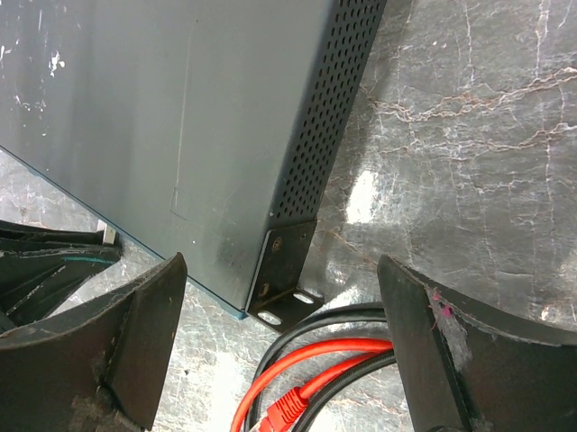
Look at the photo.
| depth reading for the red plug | 184 millimeters |
